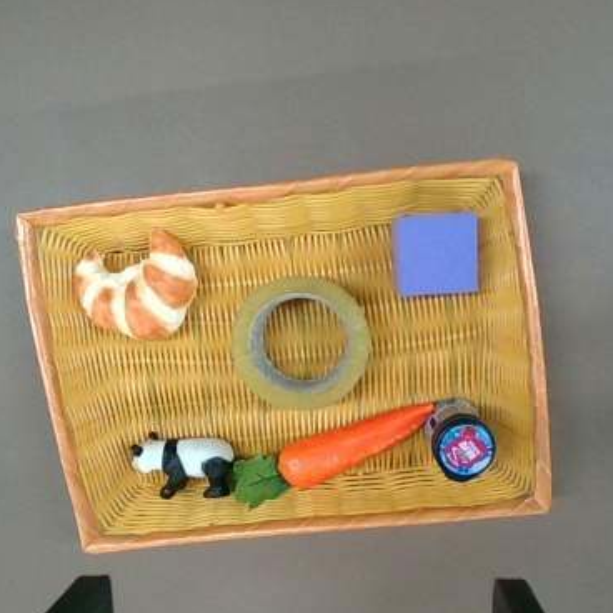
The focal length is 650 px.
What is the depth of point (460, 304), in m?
0.560
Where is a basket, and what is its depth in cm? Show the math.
Pixel: (117, 387)
Opposite edges: (46, 388), (539, 332)
Span in pixels = √((539 - 46)² + (388 - 332)²) = 496 px
Actual span ≈ 39.7 cm
Depth = focal length × actual span / span in pixels = 650 × 39.7 / 496 = 52.0 cm
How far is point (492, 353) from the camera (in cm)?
55.2
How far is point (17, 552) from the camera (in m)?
0.610
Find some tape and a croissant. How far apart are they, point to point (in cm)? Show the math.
Tape: at (280, 390), depth ≈ 53.4 cm
Croissant: at (144, 300), depth ≈ 52.0 cm
Offset across the image ≈ 13.1 cm
Depth offset = 53.4 - 52.0 = 1.4 cm
Straight-line distance = √(offset across the image² + depth offset²) = √(13.1² + 1.4²) = 13.2 cm
